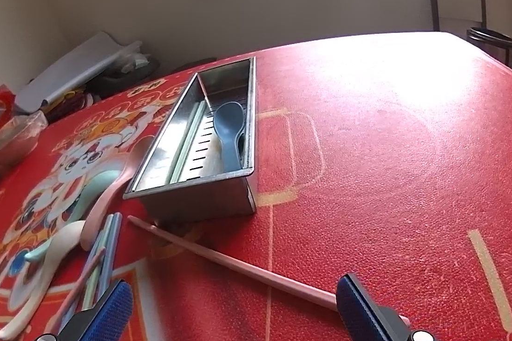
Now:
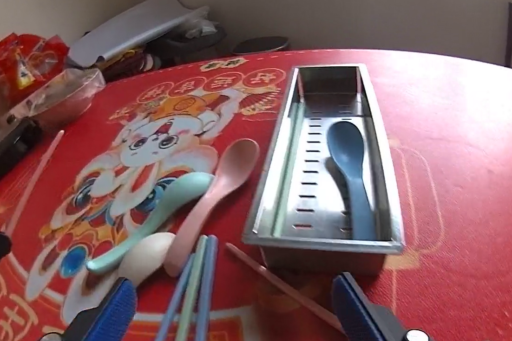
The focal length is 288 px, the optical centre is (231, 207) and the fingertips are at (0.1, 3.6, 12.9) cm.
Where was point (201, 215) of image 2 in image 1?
[106, 198]
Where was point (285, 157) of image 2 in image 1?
[180, 142]
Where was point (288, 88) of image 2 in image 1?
[185, 89]
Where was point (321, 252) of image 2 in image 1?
[180, 190]
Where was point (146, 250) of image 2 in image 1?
[65, 234]
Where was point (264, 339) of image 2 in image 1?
[153, 283]
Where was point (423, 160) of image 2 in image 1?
[308, 118]
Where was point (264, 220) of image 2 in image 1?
[145, 182]
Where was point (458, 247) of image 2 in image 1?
[341, 175]
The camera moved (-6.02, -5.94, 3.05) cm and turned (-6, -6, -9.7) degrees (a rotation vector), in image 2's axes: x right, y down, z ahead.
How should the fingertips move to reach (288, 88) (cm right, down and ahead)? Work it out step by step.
In image 1: (185, 89)
Lens distortion: too large to triangulate
Depth by eye ≈ 30.2 cm
Right of the camera ≈ 6.5 cm
Down from the camera ≈ -13.5 cm
Offset = (right, down, depth) - fingertips = (6.5, -13.5, 30.2) - (0.1, 3.6, 12.9) = (6.4, -17.1, 17.3) cm
Between the fingers? no
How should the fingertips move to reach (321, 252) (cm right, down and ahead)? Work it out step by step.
In image 1: (180, 190)
Lens distortion: small
With the camera's turn undone = (180, 190) rotated by (6, 6, 9.7) degrees = (216, 154)
Parallax in x = 216 - 321 = -105 px
Pixels from centre = 216 - 231 = -15 px
Depth = (focal length * move right - pixels from centre * move ahead) / parallax = (288 * (-6.02) - (-15) * 3.05) / (-105) = (-1733.76 - (-45.75)) / (-105) = -1688.01 / (-105) = 16.1 cm
Right of the camera ≈ 5.3 cm
Down from the camera ≈ 2.6 cm
Offset = (right, down, depth) - fingertips = (5.3, 2.6, 16.1) - (0.1, 3.6, 12.9) = (5.2, -1.0, 3.2) cm
Between the fingers? no
